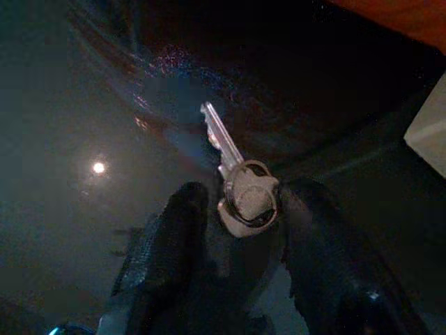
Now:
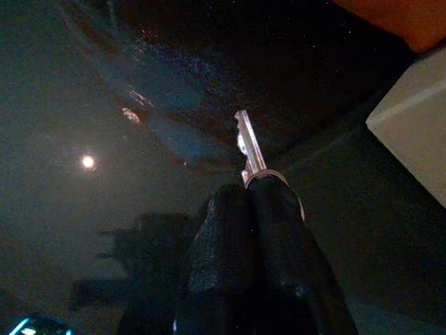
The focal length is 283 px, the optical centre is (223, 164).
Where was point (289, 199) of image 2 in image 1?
on the gripper
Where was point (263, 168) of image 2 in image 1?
moved
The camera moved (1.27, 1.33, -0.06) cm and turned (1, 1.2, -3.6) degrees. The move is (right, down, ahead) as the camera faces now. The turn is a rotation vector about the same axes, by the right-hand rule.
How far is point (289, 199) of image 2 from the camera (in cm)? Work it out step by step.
Match in image 1: it moves with the camera, so can't triangulate
Depth by eye ~ 7.9 cm
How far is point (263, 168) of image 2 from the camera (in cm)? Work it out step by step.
Match in image 1: it moved, so can't triangulate
Depth by eye ~ 10.6 cm
